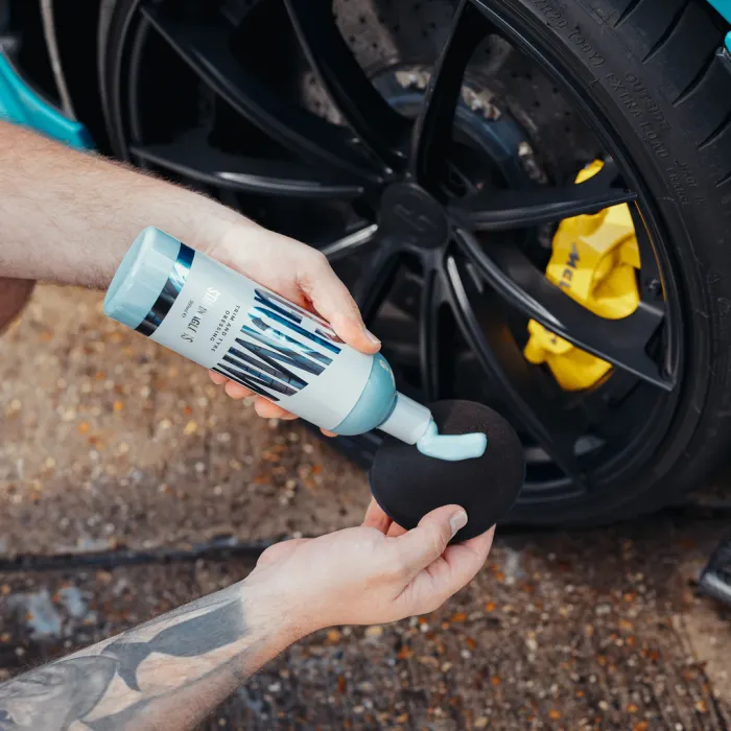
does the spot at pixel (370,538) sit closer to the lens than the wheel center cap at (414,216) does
yes
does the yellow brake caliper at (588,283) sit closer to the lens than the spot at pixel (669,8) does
no
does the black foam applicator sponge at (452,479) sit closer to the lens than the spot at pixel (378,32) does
yes
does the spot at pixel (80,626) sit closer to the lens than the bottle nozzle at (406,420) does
no
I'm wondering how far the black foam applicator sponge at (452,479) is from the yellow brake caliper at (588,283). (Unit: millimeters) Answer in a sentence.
The yellow brake caliper at (588,283) and the black foam applicator sponge at (452,479) are 232 mm apart.
